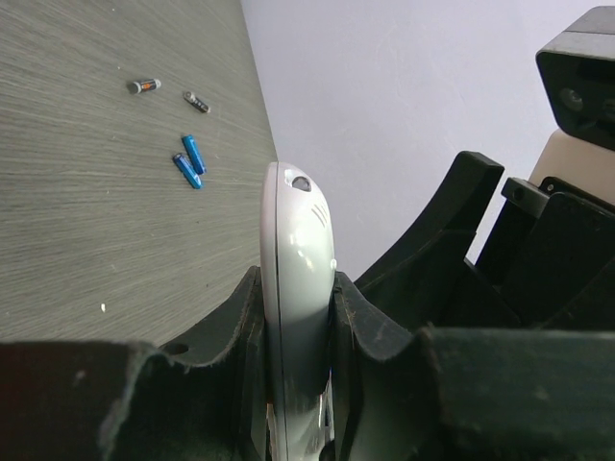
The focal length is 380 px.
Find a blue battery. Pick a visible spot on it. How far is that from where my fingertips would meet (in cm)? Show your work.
Where the fingertips would meet: pixel (299, 278), depth ≈ 14.9 cm
Blue battery: pixel (188, 141), depth ≈ 39.2 cm
Ahead = object depth − fingertip depth = 39.2 − 14.9 = 24.3 cm
Right of the fingertips ≈ -12.1 cm
Down from the fingertips ≈ -11.3 cm
Straight-line distance = √(ahead² + right² + down²) = √(24.3² + (-12.1)² + (-11.3)²) = 29.4 cm
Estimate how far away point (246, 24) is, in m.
0.732
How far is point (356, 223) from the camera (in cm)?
75.0
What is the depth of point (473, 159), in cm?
16.3
